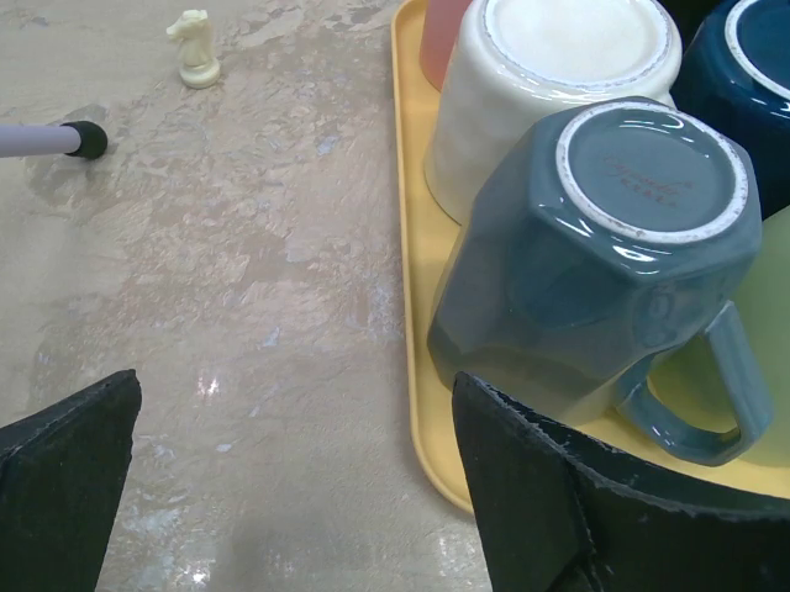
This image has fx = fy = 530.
> From the camera's view, can you rule out the dark blue mug at x=756, y=85 being to the right of the white mug at x=552, y=56?
a: yes b: no
b
> Which side of the white mug at x=552, y=56 is the dark blue mug at x=756, y=85 not on, left or right?
a: right b: left
b
